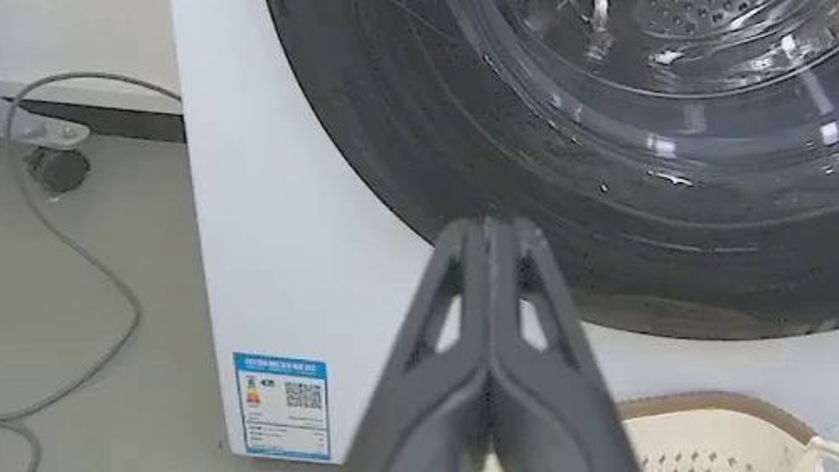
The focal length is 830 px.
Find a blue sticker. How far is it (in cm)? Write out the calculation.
Location: (280, 381)
Edge pixels: (241, 407), (327, 407)
Size in pixels = 327 - 241 = 86 px
Actual size ≈ 6.7 cm
Depth = focal length × actual size / size in pixels = 830 × 6.7 / 86 = 64.7 cm
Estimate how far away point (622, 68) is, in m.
0.512
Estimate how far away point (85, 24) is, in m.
1.050
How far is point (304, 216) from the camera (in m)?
0.531
